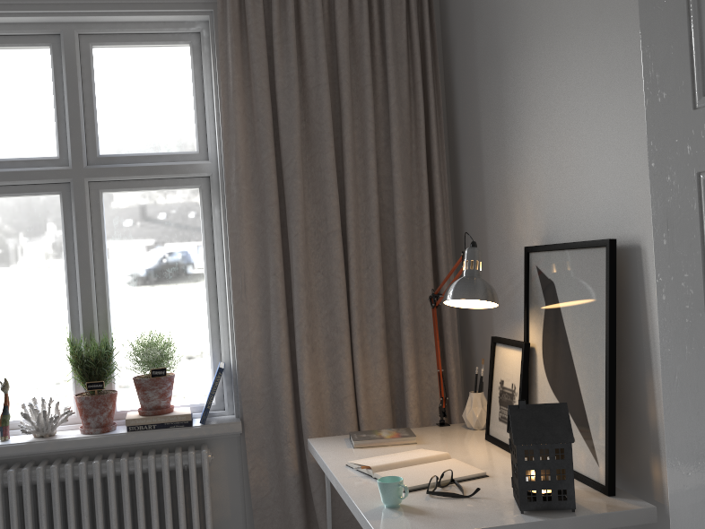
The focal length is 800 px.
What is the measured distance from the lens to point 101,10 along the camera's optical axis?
9.52 ft

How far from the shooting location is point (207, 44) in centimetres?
306

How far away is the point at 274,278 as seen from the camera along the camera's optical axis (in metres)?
2.89

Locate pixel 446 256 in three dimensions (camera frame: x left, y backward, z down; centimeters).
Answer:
(-35, -301, -3)

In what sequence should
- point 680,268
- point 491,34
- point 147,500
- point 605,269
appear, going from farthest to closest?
point 147,500 → point 491,34 → point 605,269 → point 680,268

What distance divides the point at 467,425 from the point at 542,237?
75cm

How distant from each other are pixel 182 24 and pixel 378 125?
2.78 feet

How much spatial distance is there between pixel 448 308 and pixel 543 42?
107cm

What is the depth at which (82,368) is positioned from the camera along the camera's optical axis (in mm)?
2828

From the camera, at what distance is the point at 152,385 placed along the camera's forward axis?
2865 millimetres

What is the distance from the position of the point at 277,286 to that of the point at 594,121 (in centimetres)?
130

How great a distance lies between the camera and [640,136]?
6.10 ft

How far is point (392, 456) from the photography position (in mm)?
2349

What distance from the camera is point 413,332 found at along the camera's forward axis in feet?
9.67

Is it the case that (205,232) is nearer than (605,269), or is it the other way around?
(605,269)

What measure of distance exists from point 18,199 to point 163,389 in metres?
0.91

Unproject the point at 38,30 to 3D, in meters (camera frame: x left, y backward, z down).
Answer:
(1.17, -2.94, -0.87)

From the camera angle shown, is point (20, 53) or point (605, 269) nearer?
point (605, 269)

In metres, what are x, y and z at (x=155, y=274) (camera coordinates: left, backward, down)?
(0.76, -3.06, 0.04)

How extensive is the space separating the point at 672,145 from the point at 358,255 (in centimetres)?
160

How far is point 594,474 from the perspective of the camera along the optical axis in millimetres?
1991

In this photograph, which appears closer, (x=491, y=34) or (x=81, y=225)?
(x=491, y=34)

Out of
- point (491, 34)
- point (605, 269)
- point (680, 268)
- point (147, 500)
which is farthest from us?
point (147, 500)
